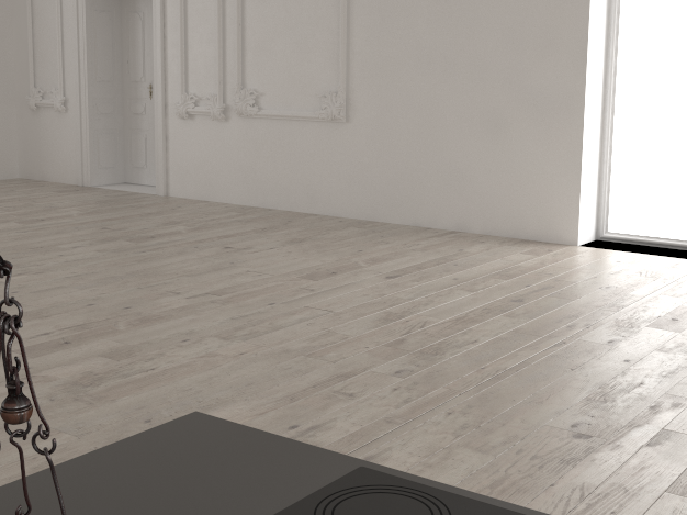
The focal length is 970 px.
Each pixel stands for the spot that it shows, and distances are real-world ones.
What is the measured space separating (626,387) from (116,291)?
140 inches

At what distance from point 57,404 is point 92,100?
28.0 ft

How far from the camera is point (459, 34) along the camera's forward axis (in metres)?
9.05

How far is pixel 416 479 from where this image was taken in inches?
60.7

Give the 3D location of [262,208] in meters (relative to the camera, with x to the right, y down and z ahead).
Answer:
(-0.89, -0.55, 10.78)

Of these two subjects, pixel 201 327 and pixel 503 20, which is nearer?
pixel 201 327

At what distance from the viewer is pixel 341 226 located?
957 centimetres

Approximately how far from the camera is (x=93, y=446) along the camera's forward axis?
399 cm

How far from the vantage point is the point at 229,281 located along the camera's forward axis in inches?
278

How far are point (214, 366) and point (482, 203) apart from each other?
4.69 m

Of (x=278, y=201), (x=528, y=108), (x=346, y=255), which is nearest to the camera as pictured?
(x=346, y=255)

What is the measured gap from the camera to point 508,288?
694 centimetres

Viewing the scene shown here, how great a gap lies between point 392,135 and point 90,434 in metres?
6.08

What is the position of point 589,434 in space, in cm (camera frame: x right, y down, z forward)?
(106, 76, 416)

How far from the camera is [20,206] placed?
1064 centimetres

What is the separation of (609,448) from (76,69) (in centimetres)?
991

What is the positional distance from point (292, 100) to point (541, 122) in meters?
2.90

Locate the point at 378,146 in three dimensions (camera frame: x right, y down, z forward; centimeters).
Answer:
(35, -112, 978)

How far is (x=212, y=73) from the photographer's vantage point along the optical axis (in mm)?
10970

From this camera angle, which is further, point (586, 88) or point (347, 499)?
point (586, 88)

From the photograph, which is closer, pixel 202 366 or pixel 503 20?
pixel 202 366

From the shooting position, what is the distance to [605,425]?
4.26 meters

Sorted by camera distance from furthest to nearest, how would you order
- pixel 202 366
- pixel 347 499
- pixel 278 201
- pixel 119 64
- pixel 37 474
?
1. pixel 119 64
2. pixel 278 201
3. pixel 202 366
4. pixel 37 474
5. pixel 347 499
